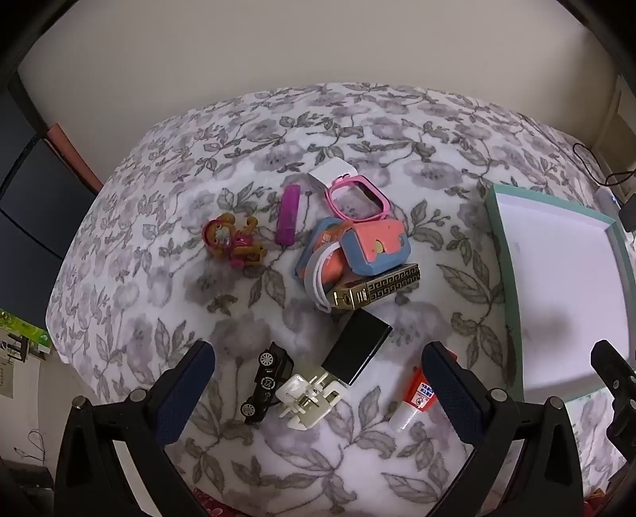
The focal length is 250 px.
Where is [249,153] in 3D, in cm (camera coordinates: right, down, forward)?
(-10.6, -18.5, 33.6)

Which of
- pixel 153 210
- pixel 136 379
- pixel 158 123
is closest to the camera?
pixel 136 379

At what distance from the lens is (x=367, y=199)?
0.255 metres

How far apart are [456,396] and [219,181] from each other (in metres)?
0.350

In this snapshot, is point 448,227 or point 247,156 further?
point 247,156

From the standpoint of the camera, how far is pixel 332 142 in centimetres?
30.8

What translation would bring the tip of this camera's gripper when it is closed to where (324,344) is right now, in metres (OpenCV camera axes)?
(0.006, 0.026, 0.069)

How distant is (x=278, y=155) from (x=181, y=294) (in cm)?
22.1

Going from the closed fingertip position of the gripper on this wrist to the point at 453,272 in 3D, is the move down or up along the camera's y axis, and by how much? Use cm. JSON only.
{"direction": "up", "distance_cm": 3.5}

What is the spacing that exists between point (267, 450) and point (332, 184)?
260 millimetres

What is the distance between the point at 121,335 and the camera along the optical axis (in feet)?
0.790

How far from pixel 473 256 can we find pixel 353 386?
0.168 meters

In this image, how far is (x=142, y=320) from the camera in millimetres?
243

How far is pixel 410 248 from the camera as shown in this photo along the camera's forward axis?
0.695ft

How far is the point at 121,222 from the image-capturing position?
0.345 metres

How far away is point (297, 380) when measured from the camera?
0.150 m

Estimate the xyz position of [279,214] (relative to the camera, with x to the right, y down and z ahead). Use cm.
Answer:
(-4.1, -6.4, 25.9)

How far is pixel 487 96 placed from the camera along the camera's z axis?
314mm

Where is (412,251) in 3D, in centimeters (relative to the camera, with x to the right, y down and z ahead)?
(9.1, -2.0, 22.1)

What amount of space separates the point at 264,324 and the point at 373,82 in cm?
50.6

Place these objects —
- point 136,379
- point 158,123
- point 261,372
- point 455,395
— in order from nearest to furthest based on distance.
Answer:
point 455,395 → point 261,372 → point 136,379 → point 158,123

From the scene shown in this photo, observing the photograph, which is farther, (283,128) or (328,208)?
(283,128)

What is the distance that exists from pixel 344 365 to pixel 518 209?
269mm

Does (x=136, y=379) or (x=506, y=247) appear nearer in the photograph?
(x=506, y=247)

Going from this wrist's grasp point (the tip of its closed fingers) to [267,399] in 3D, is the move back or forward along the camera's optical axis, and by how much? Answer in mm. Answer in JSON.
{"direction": "forward", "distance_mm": 32}

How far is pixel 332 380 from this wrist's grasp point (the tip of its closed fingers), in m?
0.054

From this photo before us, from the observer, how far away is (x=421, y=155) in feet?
0.889
